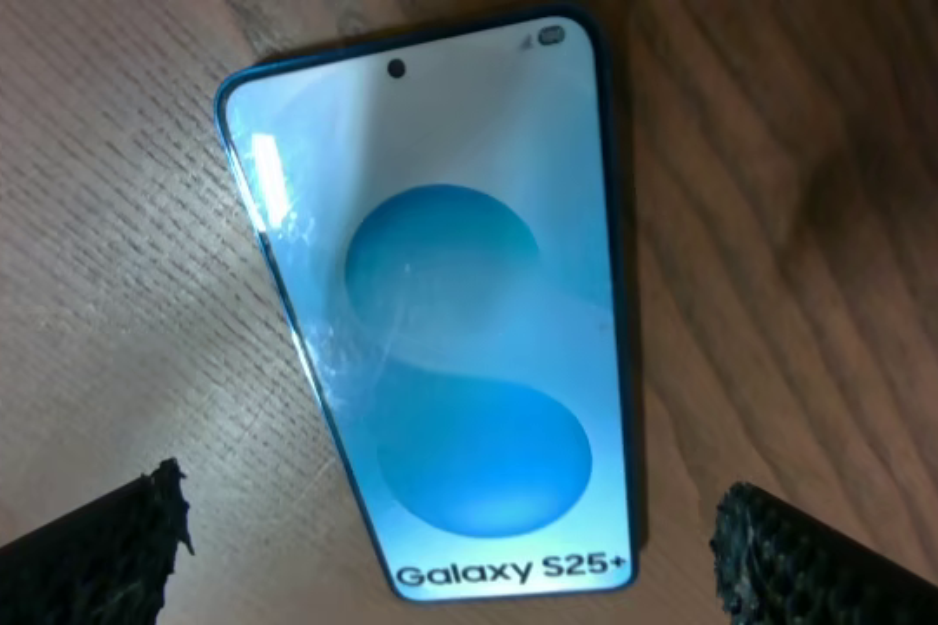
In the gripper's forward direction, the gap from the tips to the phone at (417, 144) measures 0.046m.
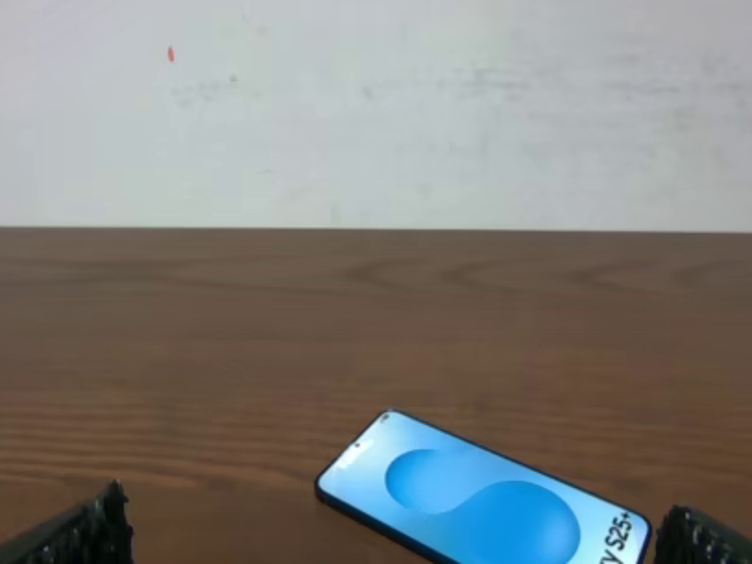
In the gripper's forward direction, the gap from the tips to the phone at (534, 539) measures 0.139m.
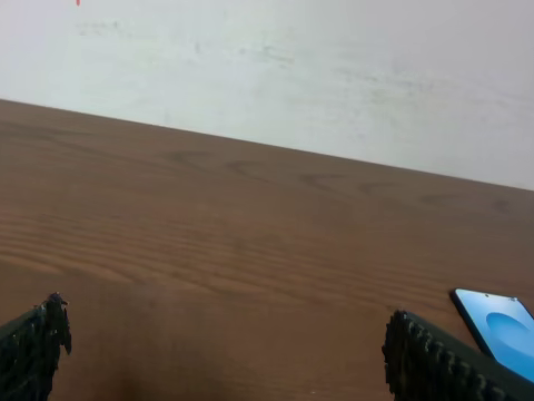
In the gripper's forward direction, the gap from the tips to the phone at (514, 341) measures 0.167m.
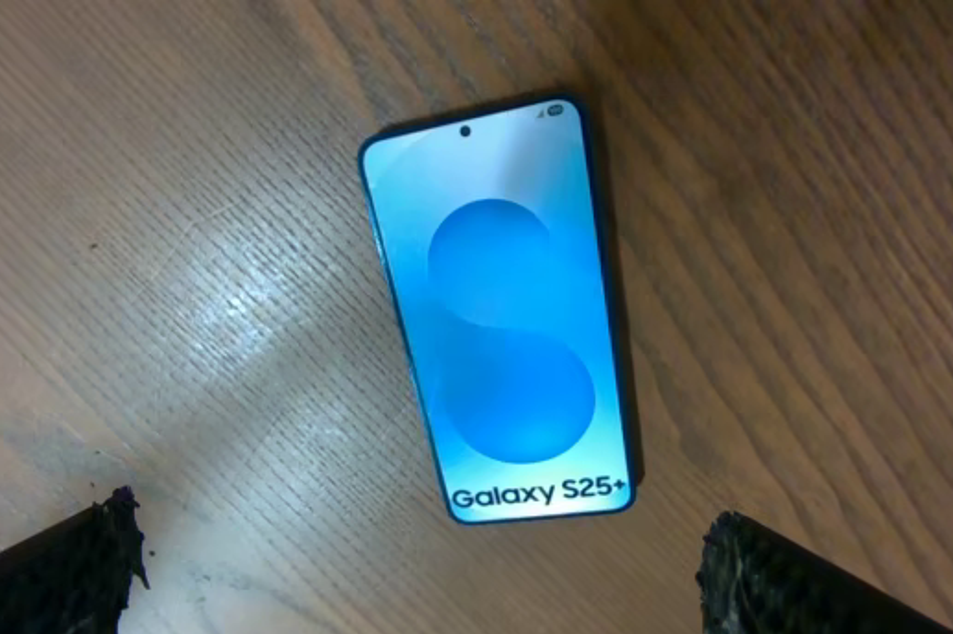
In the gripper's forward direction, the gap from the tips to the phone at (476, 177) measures 0.130m.
